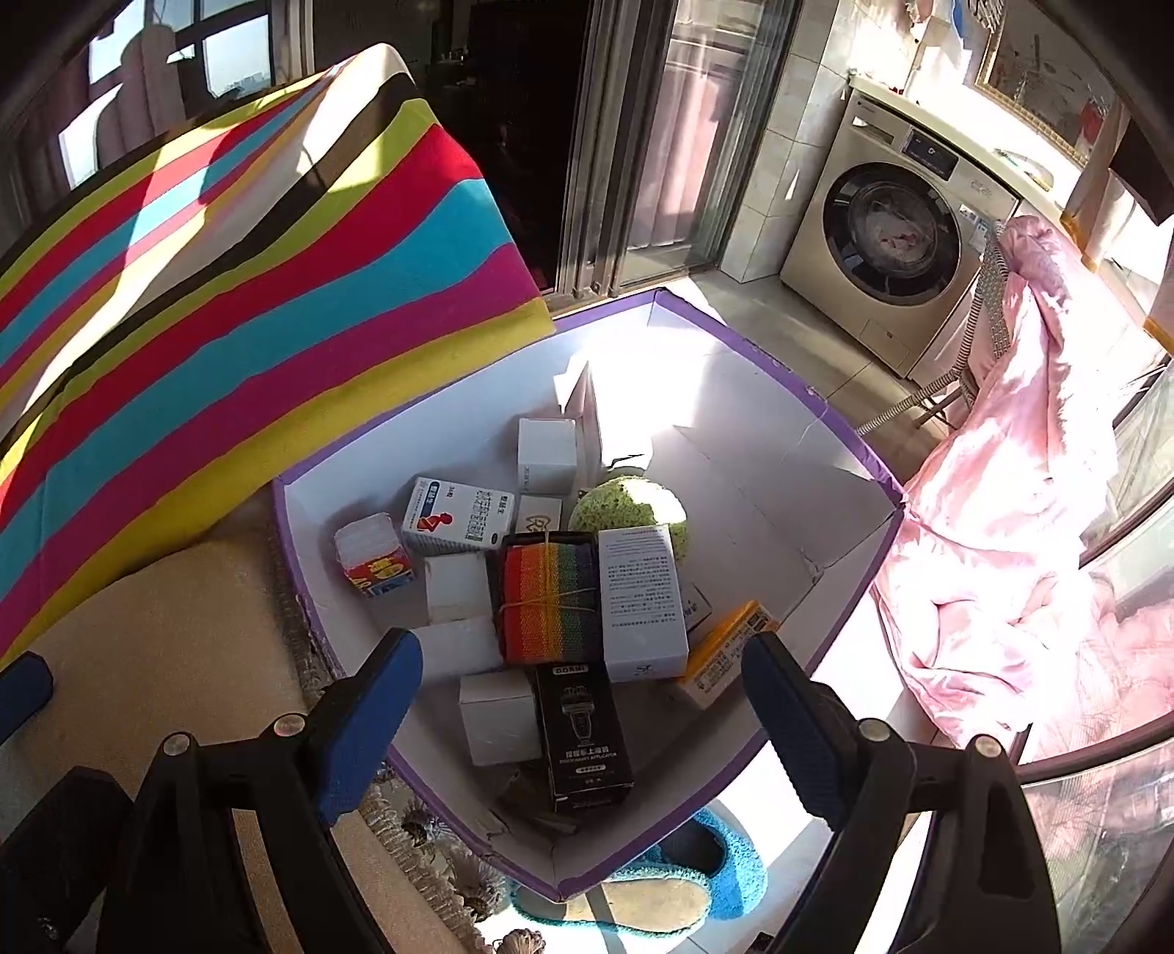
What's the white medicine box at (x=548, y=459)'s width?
roughly 4 cm
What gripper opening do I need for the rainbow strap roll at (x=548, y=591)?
It measures about 5 cm.
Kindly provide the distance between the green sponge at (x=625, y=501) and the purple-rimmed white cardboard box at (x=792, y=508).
About 14 cm, straight-line.
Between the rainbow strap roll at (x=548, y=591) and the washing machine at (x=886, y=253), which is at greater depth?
The washing machine is the more distant one.
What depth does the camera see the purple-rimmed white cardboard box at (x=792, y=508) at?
Close to 32 cm.
